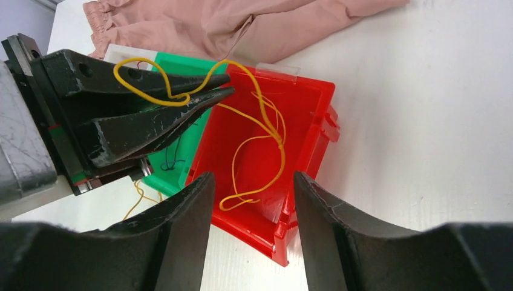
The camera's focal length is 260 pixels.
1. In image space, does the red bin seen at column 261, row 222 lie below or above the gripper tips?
below
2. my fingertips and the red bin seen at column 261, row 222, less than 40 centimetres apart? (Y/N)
Y
